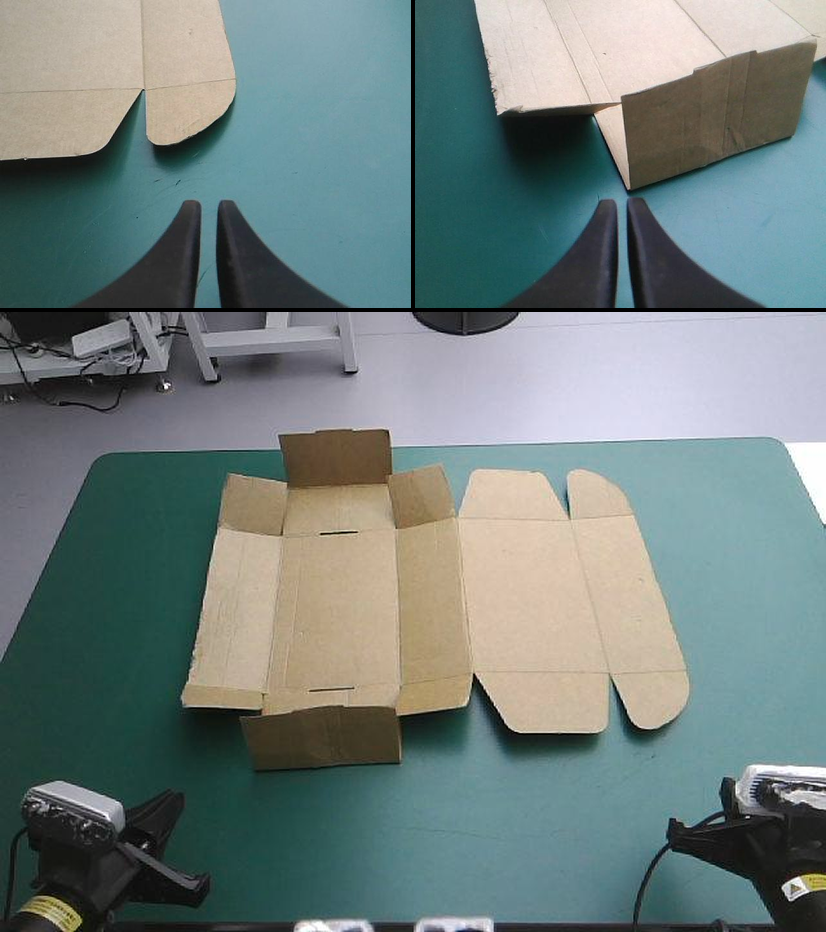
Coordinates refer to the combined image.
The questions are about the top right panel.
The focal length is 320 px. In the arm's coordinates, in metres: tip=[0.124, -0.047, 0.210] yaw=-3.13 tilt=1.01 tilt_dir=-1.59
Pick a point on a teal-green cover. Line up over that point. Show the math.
Teal-green cover: pixel (460, 212)
Where the gripper would land: (613, 300)
Error right in the picture ≈ -0.134 m
Error up in the picture ≈ 0.074 m
Picture right, in the arm's axes = (cos(yaw), sin(yaw)) = (cos(-3.13), sin(-3.13)) = (-1.000, -0.012)
Picture up, in the arm's axes = (-sin(yaw), cos(yaw)) = (0.012, -1.000)
Move = error right · picture right + error up · picture up = -0.134 · (-1.000, -0.012) + 0.074 · (0.012, -1.000) = (0.135, -0.072) m
Target = tip + move = (0.124, -0.047) + (0.135, -0.072) = (0.259, -0.119) m
Distance to move = √(0.135² + (-0.072)²) = 0.153 m
Already lined up (within 0.02 m)? 0.153 ≥ 0.02, so no
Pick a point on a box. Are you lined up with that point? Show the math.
Box: pixel (717, 109)
Where the gripper would land: (613, 300)
Error right in the picture ≈ 0.083 m
Error up in the picture ≈ 0.126 m
Picture right, in the arm's axes = (cos(yaw), sin(yaw)) = (cos(-3.13), sin(-3.13)) = (-1.000, -0.012)
Picture up, in the arm's axes = (-sin(yaw), cos(yaw)) = (0.012, -1.000)
Move = error right · picture right + error up · picture up = 0.083 · (-1.000, -0.012) + 0.126 · (0.012, -1.000) = (-0.081, -0.127) m
Target = tip + move = (0.124, -0.047) + (-0.081, -0.127) = (0.043, -0.174) m
Distance to move = √((-0.081)² + (-0.127)²) = 0.151 m
Lined up (within 0.02 m)? 0.151 ≥ 0.02, so no
